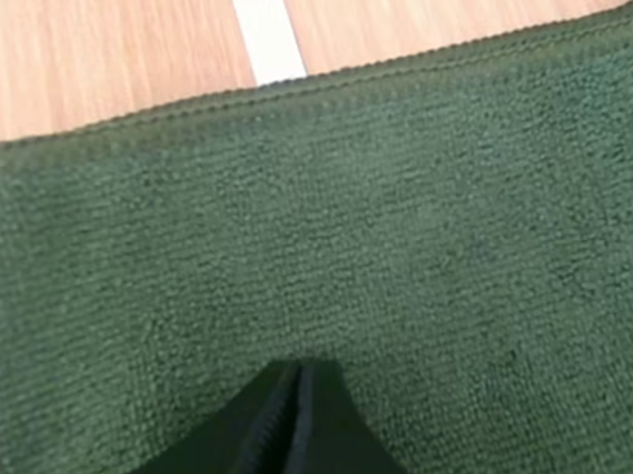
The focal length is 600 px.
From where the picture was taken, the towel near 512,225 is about 13.6 cm away.
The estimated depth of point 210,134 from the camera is 14.2 cm.
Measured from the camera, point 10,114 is 13.9 cm away.
